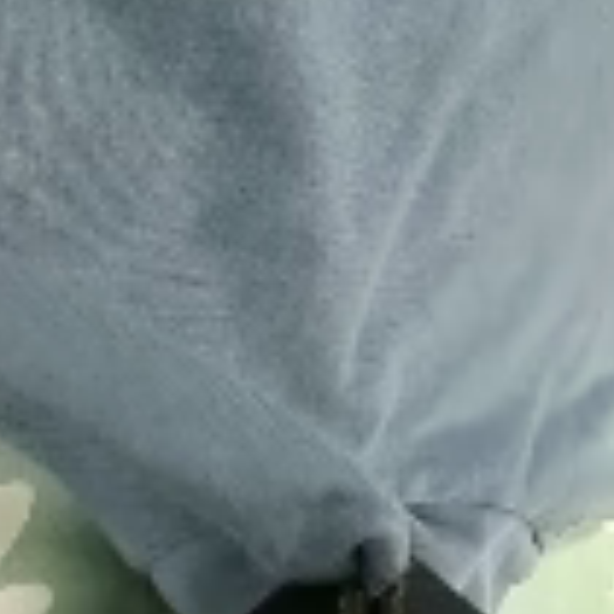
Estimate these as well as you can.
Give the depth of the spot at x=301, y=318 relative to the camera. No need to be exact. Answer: 24 centimetres
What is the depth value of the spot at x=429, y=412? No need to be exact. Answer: 28 centimetres
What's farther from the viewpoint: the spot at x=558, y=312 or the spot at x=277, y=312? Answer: the spot at x=558, y=312
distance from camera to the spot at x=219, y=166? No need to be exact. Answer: 22 centimetres
